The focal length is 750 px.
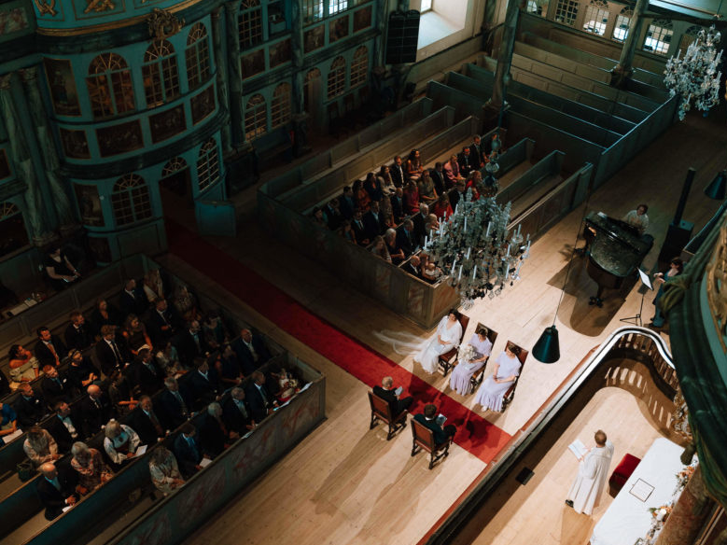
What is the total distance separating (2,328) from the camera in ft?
39.8

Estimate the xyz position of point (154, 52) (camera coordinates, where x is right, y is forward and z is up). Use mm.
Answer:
(-3588, 12841, 3770)

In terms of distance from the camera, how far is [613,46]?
74.9 feet

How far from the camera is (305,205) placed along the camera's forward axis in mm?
16051

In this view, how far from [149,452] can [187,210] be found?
291 inches

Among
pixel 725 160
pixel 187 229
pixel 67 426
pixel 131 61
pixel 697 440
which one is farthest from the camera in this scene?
pixel 725 160

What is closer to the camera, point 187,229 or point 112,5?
point 112,5

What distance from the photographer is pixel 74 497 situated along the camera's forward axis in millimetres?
9965

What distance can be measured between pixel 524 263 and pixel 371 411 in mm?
5282

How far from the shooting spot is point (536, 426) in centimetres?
1072

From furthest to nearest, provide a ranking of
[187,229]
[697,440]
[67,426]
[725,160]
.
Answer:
[725,160] → [187,229] → [67,426] → [697,440]

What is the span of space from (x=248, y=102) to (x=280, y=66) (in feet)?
3.71

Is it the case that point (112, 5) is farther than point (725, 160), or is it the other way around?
point (725, 160)

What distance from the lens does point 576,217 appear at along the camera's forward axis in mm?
16765

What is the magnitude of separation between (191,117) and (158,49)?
155 centimetres

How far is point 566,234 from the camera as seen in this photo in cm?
1620

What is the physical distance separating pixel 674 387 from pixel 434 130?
32.2 feet

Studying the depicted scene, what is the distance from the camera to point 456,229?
10.2 metres

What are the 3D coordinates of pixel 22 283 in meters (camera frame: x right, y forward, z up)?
(-6.44, 14.10, -0.20)

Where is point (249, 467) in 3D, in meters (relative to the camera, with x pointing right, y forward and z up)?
(-1.64, 10.71, -2.80)

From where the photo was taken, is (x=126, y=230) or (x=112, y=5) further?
(x=126, y=230)

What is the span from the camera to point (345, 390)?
1236 centimetres

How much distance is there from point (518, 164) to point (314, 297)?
7049 millimetres
